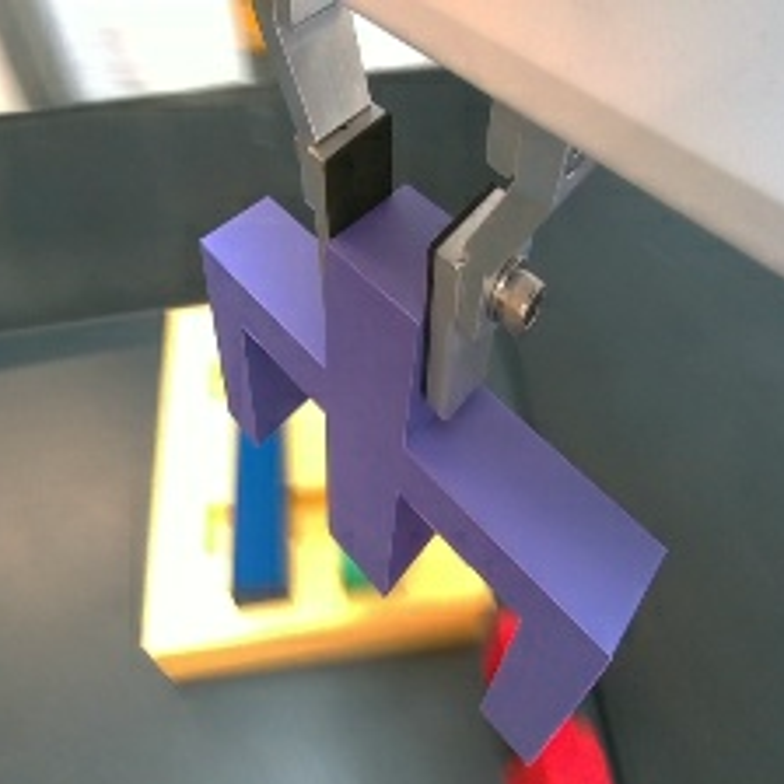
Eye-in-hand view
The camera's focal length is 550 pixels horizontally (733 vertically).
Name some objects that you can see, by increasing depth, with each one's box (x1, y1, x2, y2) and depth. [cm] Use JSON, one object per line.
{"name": "green block", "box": [340, 553, 371, 592], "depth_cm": 35.3}
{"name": "blue block", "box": [234, 434, 287, 606], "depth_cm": 36.1}
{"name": "yellow puzzle board", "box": [140, 304, 494, 682], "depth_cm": 36.2}

